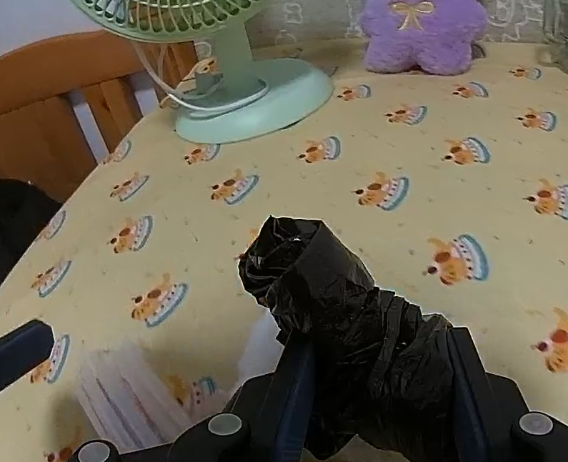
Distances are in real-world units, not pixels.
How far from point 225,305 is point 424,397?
16.9 centimetres

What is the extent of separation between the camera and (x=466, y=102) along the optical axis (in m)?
0.36

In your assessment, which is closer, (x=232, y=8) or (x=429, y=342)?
(x=429, y=342)

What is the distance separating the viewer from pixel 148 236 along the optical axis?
0.32 meters

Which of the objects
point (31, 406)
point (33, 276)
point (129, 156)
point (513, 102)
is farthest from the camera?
point (129, 156)

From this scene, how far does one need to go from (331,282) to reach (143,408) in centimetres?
12.9

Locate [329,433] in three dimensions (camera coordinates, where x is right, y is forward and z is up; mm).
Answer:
(11, 115, -57)

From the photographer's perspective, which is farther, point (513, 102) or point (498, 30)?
point (498, 30)

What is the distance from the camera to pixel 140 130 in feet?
1.58

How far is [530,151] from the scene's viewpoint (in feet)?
0.95

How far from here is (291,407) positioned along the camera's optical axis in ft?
0.28

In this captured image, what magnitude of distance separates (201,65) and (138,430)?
548 mm

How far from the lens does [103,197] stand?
38.8 cm

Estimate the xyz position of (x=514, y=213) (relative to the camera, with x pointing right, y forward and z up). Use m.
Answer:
(0.142, 0.247, 0.011)

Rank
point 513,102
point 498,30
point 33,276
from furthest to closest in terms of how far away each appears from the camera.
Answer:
point 498,30 > point 513,102 > point 33,276

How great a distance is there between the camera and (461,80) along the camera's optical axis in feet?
1.34

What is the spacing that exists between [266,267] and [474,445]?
0.230 feet

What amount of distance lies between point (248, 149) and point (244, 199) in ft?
0.25

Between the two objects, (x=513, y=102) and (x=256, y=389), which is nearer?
(x=256, y=389)

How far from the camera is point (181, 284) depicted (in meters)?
0.27

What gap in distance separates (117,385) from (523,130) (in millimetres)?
339

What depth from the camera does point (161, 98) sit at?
652 millimetres

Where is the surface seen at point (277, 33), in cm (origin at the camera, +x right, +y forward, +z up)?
(-1.8, 57.2, 27.2)
